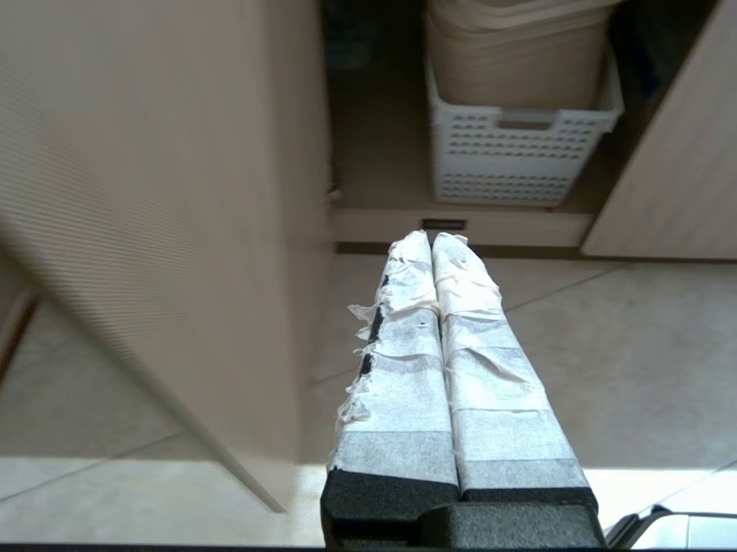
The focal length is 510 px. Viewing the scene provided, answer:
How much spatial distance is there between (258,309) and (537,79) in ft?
1.67

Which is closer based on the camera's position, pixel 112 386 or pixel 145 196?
pixel 145 196

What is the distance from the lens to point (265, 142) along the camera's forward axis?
394mm

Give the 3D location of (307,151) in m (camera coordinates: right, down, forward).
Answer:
(-0.066, -0.137, 0.567)

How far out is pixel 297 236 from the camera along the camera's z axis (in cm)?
54.3

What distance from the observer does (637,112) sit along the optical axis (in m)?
0.76

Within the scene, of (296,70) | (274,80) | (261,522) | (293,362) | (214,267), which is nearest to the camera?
(214,267)

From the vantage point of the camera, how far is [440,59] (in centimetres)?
68.3

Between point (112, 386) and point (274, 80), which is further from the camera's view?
point (112, 386)

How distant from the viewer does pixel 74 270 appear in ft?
0.58

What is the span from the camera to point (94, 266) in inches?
7.35

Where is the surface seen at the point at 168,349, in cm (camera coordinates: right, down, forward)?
(-9.6, 3.5, 24.9)

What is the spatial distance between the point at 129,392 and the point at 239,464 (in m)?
0.46

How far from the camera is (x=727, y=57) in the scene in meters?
0.52

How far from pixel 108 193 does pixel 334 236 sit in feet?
2.12

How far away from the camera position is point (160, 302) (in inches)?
9.42

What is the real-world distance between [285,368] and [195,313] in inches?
9.89

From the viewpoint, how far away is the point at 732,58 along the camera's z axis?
0.52m

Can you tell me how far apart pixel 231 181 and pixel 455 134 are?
47.7 cm

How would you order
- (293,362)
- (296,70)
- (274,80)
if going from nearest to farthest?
(274,80) < (296,70) < (293,362)

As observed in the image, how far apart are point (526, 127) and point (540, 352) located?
34.1 centimetres

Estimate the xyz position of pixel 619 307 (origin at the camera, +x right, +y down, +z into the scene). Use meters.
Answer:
(0.418, 0.053, 0.831)

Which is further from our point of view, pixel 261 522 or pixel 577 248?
pixel 577 248
